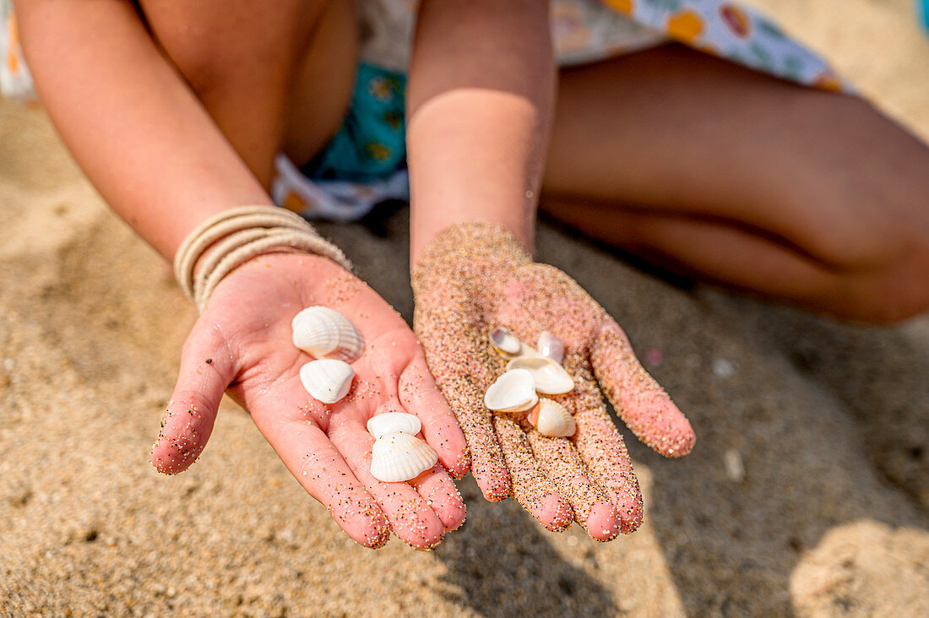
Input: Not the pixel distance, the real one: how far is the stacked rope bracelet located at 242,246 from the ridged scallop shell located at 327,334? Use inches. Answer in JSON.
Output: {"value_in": 2.1}
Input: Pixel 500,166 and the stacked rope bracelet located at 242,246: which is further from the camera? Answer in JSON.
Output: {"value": "pixel 500,166"}
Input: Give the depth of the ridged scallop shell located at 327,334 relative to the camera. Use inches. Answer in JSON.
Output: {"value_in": 11.2}
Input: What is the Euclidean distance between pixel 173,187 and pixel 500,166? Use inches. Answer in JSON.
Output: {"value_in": 5.6}
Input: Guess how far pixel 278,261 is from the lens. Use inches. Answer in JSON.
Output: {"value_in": 12.1}
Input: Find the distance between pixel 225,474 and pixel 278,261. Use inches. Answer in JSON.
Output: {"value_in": 4.3}
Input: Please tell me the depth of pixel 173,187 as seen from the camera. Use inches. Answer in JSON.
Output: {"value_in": 12.7}
